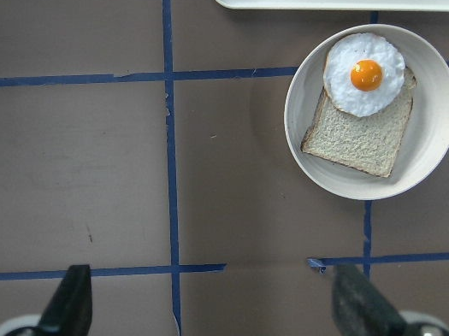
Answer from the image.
<question>Please report the up or down distance, in the wrist camera image, between the gripper's pointing line and the plate at (425, 143). (Unit: cm) Format: JSON Count down as positive.</question>
<answer>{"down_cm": -0.9}</answer>
<question>Would a 18 cm advance of the TCP along its approach vector fall short of the plate at (425, 143)? Format: JSON</question>
<answer>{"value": true}</answer>
<question>In which lateral direction, left or right, does the plate at (425, 143) sit relative to the gripper? Format: JSON</question>
<answer>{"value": "right"}</answer>
